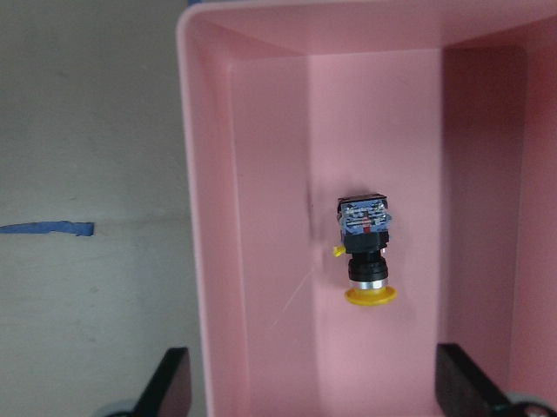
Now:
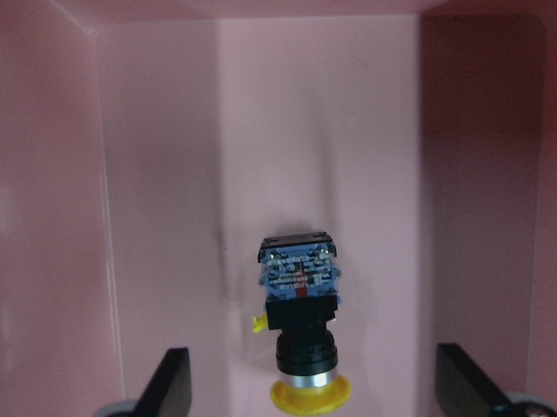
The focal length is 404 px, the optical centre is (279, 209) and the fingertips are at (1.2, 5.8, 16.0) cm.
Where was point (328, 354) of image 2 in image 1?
[383, 269]
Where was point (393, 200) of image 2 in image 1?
[424, 172]
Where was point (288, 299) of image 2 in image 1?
[358, 234]
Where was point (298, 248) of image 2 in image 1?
[364, 202]
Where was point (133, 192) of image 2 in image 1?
[253, 170]
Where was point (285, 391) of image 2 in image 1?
[353, 293]
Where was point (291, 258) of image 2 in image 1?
[360, 209]
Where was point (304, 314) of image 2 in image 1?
[368, 243]
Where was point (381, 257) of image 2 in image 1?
[416, 209]
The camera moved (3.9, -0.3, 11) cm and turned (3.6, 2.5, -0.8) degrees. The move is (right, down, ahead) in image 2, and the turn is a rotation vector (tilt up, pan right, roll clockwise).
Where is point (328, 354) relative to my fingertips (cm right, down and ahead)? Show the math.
Same point in image 1: (383, 269)
Lens distortion: small
With the camera's turn undone = (383, 269) rotated by (-3.6, -2.5, 0.8) degrees = (364, 296)
Disparity in y = 296 − 354 = -58 px
Pixels from centre = 296 − 209 = 87 px
Depth = (focal length × move down − pixels from centre × move ahead) / disparity = (404 × (-0.3) − 87 × 11) / (-58) = (-121.2 − 957) / (-58) = -1078.2 / (-58) = 18.6 cm
Right of the camera = (x − centre x) × depth / focal length = (328 − 279) × 18.6 / 404 = 2.3 cm
Down from the camera = (y − centre y) × depth / focal length = (354 − 209) × 18.6 / 404 = 6.7 cm
From the fingertips = (right, down, depth) − fingertips = (2.3, 6.7, 18.6) − (1.2, 5.8, 16.0) = (1.1, 0.9, 2.6) cm
Between the fingers? no
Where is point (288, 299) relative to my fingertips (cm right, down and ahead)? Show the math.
Same point in image 1: (358, 234)
Lens distortion: small
With the camera's turn undone = (358, 234) rotated by (-3.6, -2.5, 0.8) degrees = (340, 260)
Disparity in x = 340 − 288 = 52 px
Pixels from centre = 340 − 279 = 61 px
Depth = (focal length × move right − pixels from centre × move ahead) / disparity = (404 × 3.9 − 61 × 11) / 52 = (1575.6 − 671) / 52 = 904.6 / 52 = 17.4 cm
Right of the camera = (x − centre x) × depth / focal length = (288 − 279) × 17.4 / 404 = 0.4 cm
Down from the camera = (y − centre y) × depth / focal length = (299 − 209) × 17.4 / 404 = 3.9 cm
From the fingertips = (right, down, depth) − fingertips = (0.4, 3.9, 17.4) − (1.2, 5.8, 16.0) = (-0.8, -1.9, 1.4) cm
Between the fingers? no
